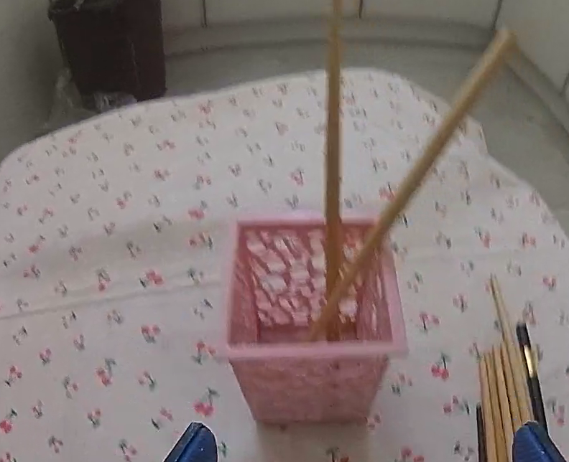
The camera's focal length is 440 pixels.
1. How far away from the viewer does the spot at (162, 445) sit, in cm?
24.0 centimetres
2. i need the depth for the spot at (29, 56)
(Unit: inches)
33.5 inches
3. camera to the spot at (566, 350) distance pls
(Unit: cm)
26.6 centimetres
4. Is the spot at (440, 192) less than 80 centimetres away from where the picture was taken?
yes
